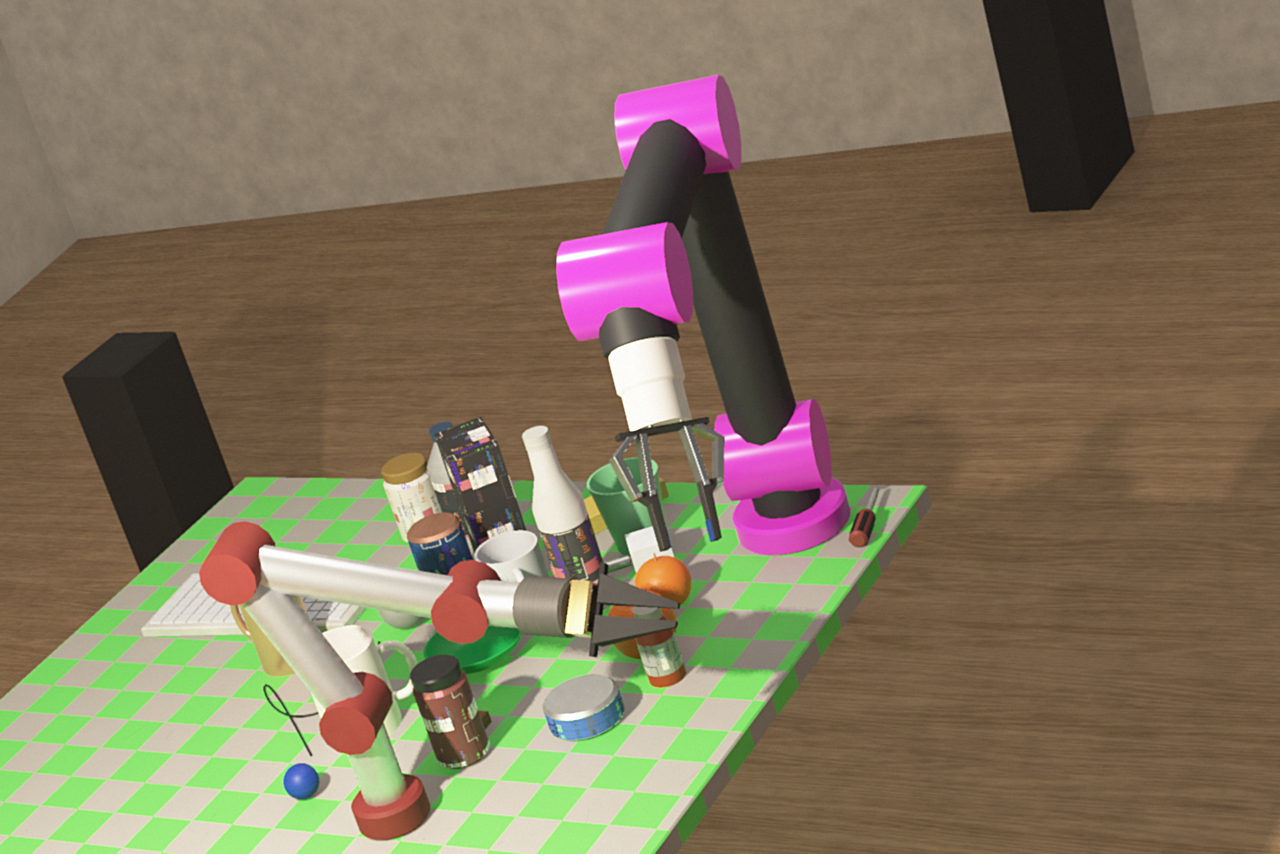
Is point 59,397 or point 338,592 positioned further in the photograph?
point 59,397

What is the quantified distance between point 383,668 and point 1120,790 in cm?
125.5

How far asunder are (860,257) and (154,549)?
1900 millimetres

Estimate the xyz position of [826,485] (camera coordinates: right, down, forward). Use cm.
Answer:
(21.6, 6.8, 318.4)

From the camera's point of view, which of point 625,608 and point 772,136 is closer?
point 625,608

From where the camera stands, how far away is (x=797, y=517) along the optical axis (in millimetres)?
3193

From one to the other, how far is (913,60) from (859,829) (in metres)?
2.64

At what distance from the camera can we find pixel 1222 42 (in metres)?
5.87

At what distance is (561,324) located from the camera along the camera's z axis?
5858 mm

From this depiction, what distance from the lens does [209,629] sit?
3.40 meters

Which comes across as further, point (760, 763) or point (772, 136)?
point (772, 136)

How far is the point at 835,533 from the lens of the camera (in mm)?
3198

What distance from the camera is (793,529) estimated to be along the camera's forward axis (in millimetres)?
3176

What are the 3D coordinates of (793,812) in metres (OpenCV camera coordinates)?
(0.224, 0.563, 4.008)

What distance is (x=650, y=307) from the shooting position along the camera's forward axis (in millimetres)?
2767

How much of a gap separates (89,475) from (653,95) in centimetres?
310.9

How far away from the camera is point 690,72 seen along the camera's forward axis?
6358 millimetres
